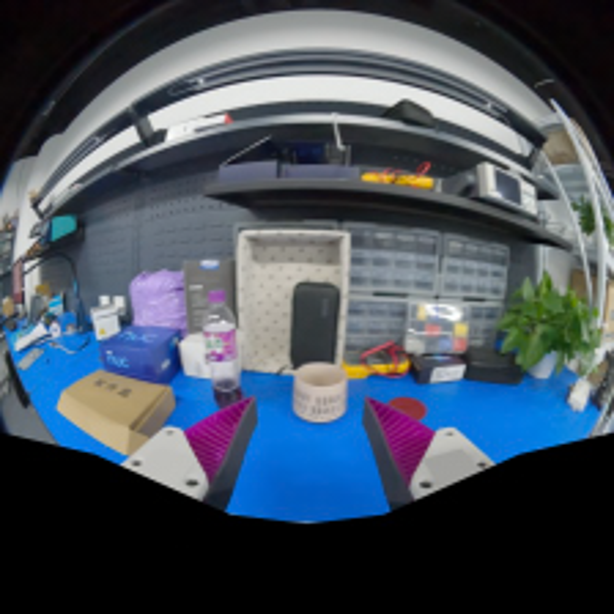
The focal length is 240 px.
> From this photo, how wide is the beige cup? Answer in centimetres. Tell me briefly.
Best guess: 9.3 cm.
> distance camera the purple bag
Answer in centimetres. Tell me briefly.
Roughly 59.5 cm from the viewpoint.
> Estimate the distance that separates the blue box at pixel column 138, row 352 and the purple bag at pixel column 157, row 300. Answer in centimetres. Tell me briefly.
My estimate is 21.2 cm.
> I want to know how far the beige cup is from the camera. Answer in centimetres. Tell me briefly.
Roughly 38.8 cm from the viewpoint.
